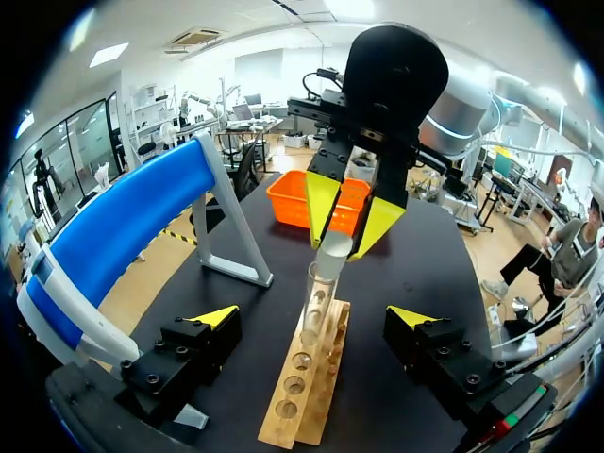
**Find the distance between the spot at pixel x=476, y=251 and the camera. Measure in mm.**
1523 mm

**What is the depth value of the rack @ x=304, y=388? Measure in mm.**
162 mm

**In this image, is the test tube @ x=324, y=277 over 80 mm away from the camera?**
yes

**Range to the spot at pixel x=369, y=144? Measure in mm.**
142 mm

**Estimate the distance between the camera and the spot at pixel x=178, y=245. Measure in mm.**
1509 mm

